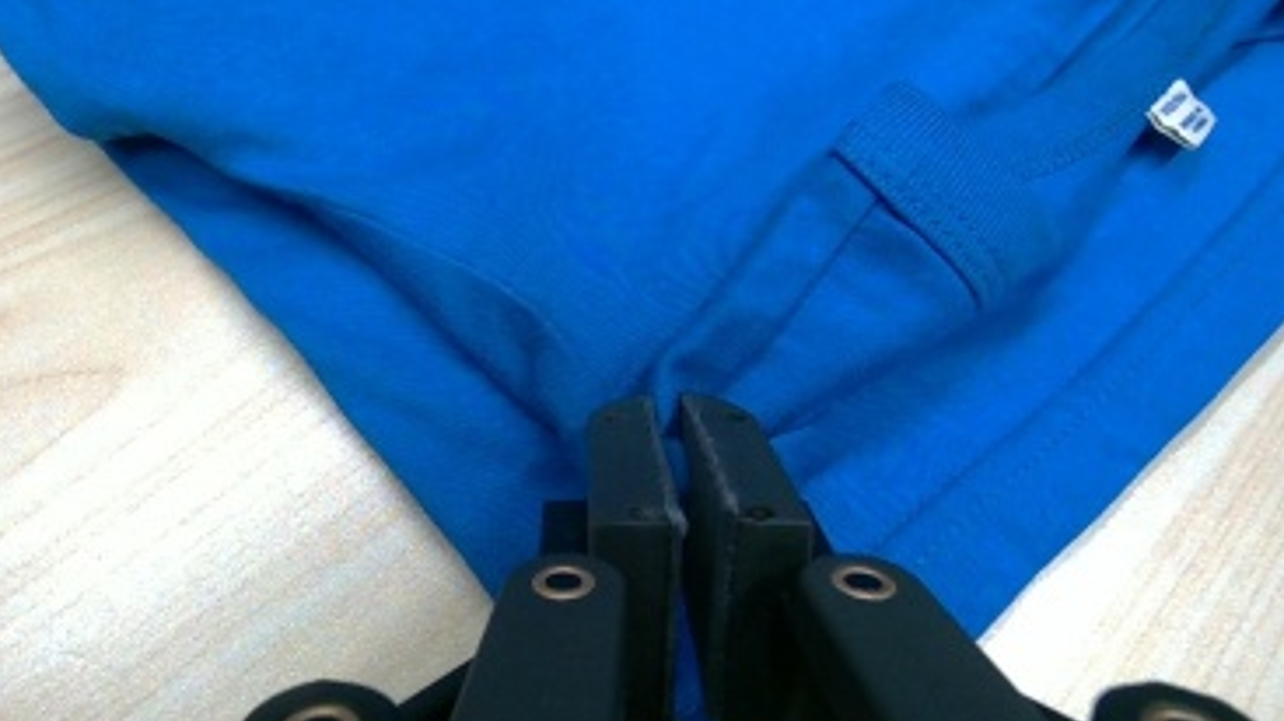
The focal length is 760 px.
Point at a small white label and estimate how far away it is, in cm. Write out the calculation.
Location: (1180, 113)
Edges: (1158, 97), (1203, 141)
Size in pixels = sqrt((1203 - 1158)^2 + (141 - 97)^2) = 63 px
Physical size: about 1.3 cm
Depth = focal length * physical size / size in pixels = 760 * 1.3 / 63 = 15.7 cm
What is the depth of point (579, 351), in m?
0.105
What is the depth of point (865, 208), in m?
0.123
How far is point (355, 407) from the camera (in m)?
0.107
